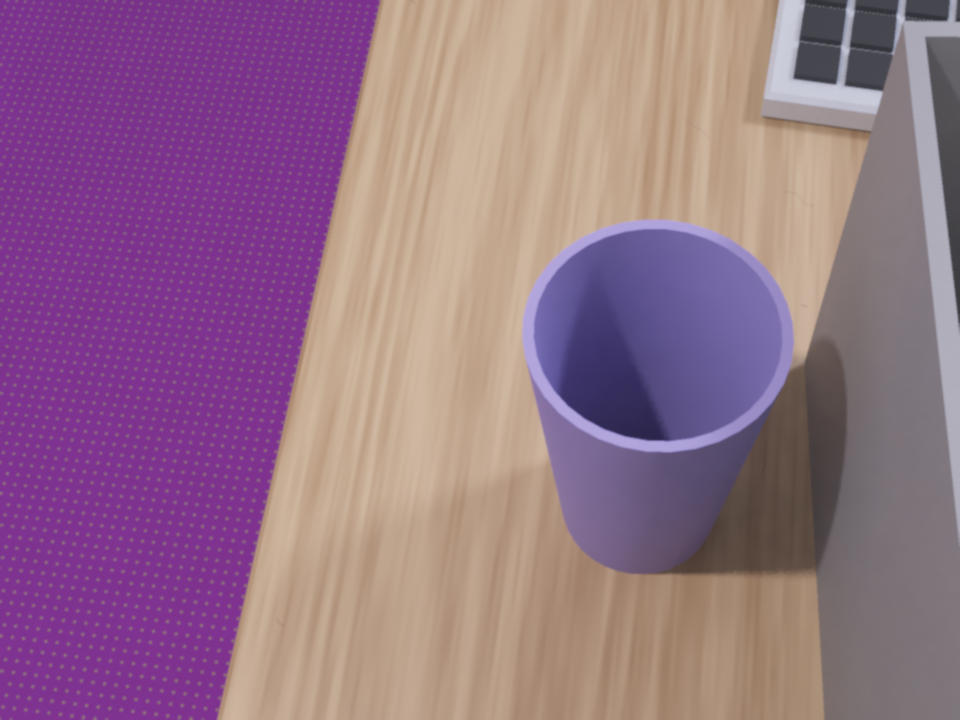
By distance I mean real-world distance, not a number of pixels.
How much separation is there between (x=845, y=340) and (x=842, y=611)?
78 millimetres

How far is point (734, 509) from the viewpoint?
0.489m

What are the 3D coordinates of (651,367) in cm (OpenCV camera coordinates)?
(5.3, 0.2, 46.5)

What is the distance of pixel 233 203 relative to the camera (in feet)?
4.903

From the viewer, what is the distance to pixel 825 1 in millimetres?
573

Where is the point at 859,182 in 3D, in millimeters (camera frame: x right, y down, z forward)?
(107, -50, 420)

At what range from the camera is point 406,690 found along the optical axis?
18.25 inches

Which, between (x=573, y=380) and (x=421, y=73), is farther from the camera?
(x=421, y=73)

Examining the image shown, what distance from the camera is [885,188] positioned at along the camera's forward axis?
15.08 inches

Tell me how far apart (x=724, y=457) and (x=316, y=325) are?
18.8cm

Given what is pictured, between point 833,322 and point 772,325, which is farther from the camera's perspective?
point 833,322

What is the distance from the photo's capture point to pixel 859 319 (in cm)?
41.4

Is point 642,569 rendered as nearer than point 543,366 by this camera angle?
No

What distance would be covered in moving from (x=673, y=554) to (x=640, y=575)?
0.019 meters

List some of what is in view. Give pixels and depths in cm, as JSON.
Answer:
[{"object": "cup", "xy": [652, 373], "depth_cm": 46.8}]

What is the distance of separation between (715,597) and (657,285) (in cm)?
10.8

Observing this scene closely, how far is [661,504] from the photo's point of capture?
0.415m

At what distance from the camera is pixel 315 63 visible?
1.581 m
